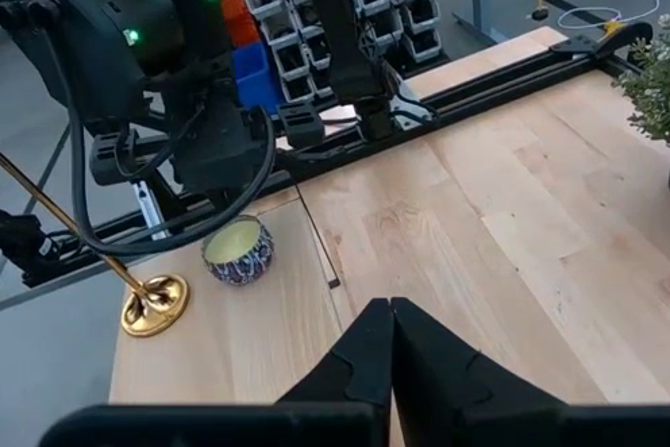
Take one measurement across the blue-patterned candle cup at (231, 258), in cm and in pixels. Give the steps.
Actual size ≈ 6.0 cm
Edge pixels: (210, 272), (269, 233)
Size in the image = √((269 − 210)² + (272 − 233)²) = 71 px
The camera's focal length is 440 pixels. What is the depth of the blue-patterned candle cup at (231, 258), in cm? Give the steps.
Depth = focal length × actual size ÷ size in the image = 440 × 6.0 ÷ 71 = 37.2 cm
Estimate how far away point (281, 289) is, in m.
0.38
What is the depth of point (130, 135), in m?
0.33
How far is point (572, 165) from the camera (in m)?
0.57
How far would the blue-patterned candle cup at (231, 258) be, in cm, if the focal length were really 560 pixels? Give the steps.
Depth = focal length × actual size ÷ size in the image = 560 × 6.0 ÷ 71 = 47.3 cm
